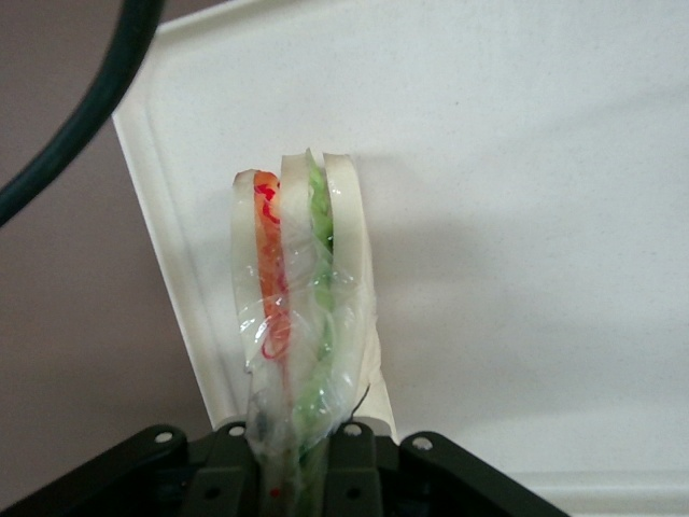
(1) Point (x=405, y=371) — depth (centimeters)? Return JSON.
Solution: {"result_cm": 21.5}
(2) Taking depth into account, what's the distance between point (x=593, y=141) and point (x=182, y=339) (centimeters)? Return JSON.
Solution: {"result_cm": 22.9}
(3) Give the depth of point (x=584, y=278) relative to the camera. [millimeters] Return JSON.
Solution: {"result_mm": 185}
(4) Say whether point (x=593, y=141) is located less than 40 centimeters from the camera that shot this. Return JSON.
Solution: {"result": true}
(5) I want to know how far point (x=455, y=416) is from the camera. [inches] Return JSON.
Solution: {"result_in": 8.5}
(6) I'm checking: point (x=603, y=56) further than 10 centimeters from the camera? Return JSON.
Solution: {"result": true}
